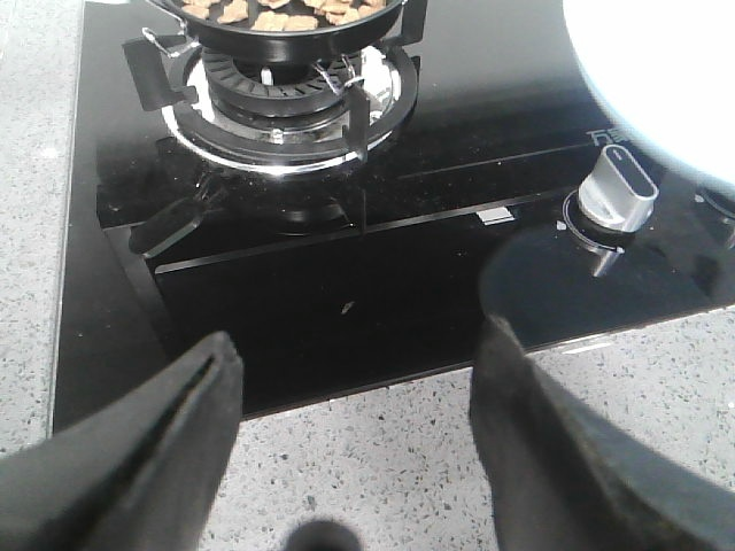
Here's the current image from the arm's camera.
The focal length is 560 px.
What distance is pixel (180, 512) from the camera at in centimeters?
8.7
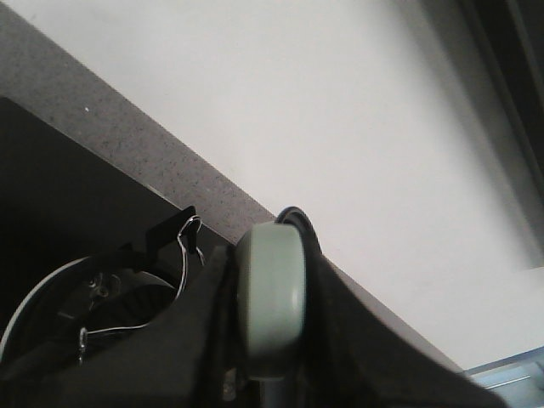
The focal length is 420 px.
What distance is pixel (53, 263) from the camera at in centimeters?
27.8
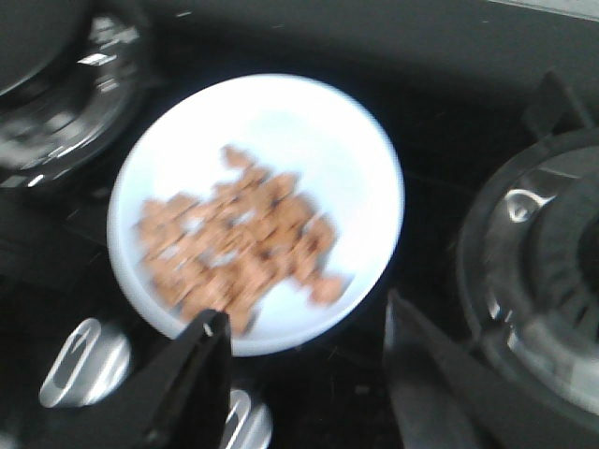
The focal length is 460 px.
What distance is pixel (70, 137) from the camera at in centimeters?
35.1
